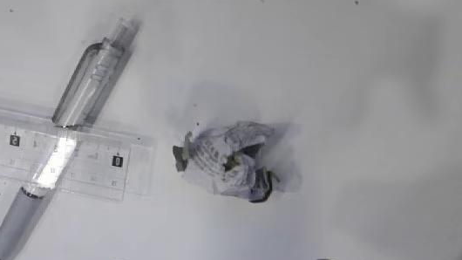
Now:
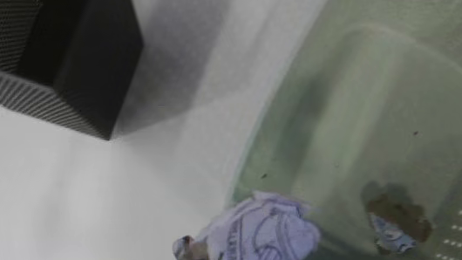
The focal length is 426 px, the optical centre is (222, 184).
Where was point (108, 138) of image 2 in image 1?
out of view
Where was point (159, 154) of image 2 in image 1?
out of view
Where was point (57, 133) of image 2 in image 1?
out of view
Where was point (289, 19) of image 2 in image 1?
out of view
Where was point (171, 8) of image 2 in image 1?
out of view
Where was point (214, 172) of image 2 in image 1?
out of view
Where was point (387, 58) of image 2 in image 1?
out of view
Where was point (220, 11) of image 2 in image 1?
out of view
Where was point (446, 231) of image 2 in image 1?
out of view
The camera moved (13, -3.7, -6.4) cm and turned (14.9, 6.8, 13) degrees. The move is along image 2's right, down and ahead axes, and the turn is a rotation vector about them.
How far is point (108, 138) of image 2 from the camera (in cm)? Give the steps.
In image 1: out of view, so can't triangulate
Estimated depth ~ 28.0 cm
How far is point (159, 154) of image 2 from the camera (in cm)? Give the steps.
In image 1: out of view, so can't triangulate
Estimated depth ~ 28.3 cm
